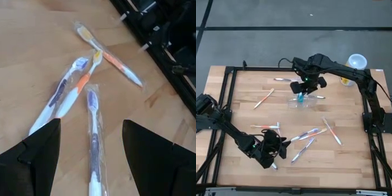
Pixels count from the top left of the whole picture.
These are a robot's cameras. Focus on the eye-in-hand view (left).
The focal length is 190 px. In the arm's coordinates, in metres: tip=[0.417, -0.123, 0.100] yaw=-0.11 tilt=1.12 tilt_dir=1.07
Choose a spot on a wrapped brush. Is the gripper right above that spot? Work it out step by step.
Wrapped brush: pixel (93, 140)
Where the gripper would land: (15, 166)
Offset right in the picture ≈ 0.096 m
Offset up in the picture ≈ 0.048 m
Picture right, in the arm's axes = (cos(yaw), sin(yaw)) = (cos(-0.11), sin(-0.11)) = (0.994, -0.110)
Picture up, in the arm's axes = (-sin(yaw), cos(yaw)) = (0.110, 0.994)
Move = offset right * picture right + offset up * picture up = 0.096 * (0.994, -0.110) + 0.048 * (0.110, 0.994) = (0.101, 0.037) m
Target = tip + move = (0.417, -0.123) + (0.101, 0.037) = (0.518, -0.086) m
Length of the move = sqrt(0.101^2 + 0.037^2) = 0.108 m
Lined up (within 0.02 m)? 0.108 >= 0.02, so no
